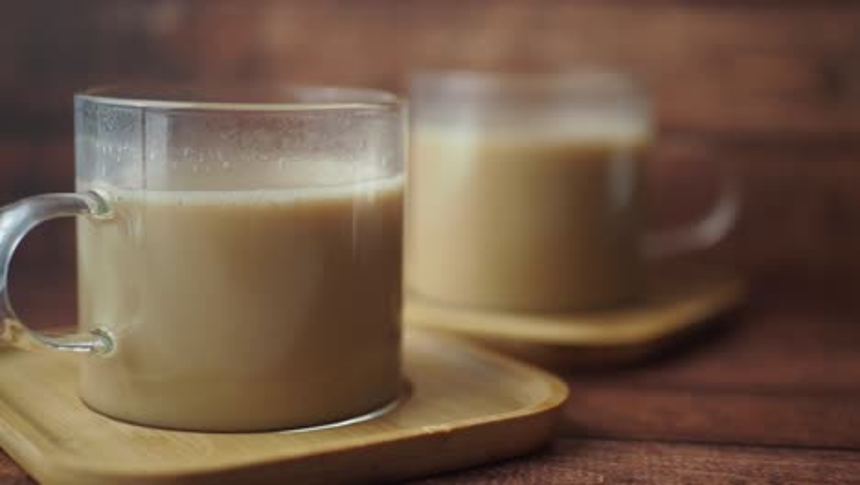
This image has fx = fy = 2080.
Is the point at (756, 226) nearer to the point the photo was taken from than the beige liquid @ (245, 307)? Reply YES or NO.
Answer: NO
Is the glass mug handle @ (699, 226) further back in the scene than the wooden coaster @ (596, 329)? Reply YES or NO.
Answer: YES
please estimate depth for the glass mug @ (533, 193)
[mm] Roughly is fine. Leave out the unit.
Answer: 664
